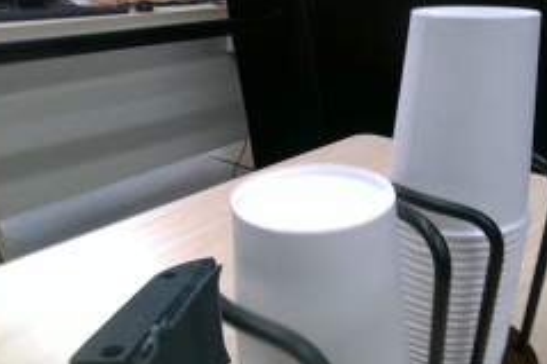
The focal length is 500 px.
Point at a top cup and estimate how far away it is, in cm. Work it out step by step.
Location: (465, 113)
Edges: (398, 108), (533, 118)
Size in the image = √((533 - 398)² + (118 - 108)²) = 135 px
Actual size ≈ 5.9 cm
Distance = focal length · actual size / size in the image = 500 · 5.9 / 135 = 21.9 cm
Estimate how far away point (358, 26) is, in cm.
125.7
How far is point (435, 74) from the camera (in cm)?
20.3
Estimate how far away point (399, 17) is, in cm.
115.8
